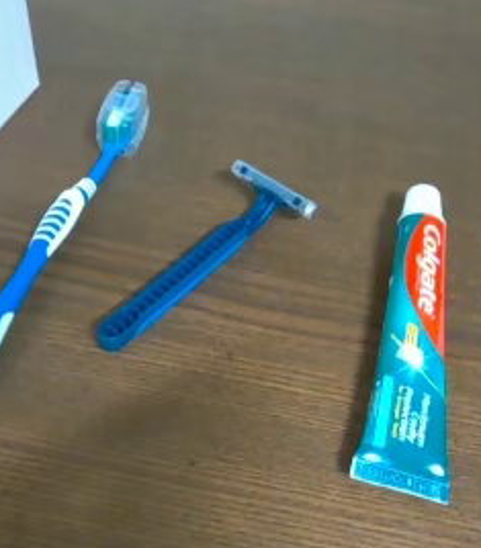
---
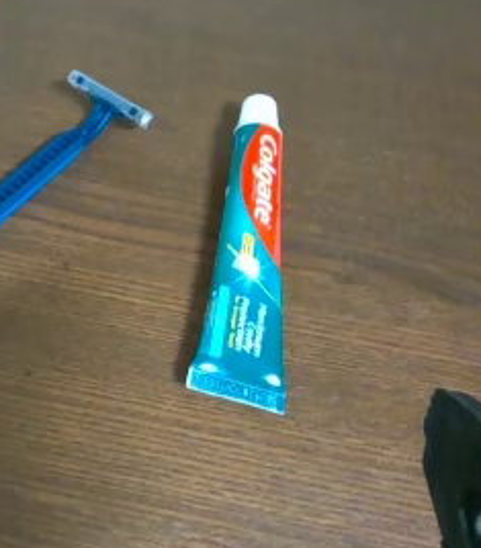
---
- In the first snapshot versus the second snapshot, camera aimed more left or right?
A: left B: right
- A
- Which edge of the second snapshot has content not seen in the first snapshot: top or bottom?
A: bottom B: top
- A
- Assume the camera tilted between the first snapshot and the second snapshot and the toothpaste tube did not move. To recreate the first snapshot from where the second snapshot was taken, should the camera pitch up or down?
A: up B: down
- A
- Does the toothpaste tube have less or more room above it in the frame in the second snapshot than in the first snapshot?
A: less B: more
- A
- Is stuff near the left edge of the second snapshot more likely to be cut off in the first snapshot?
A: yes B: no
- B
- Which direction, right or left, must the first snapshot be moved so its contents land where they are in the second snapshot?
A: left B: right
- A
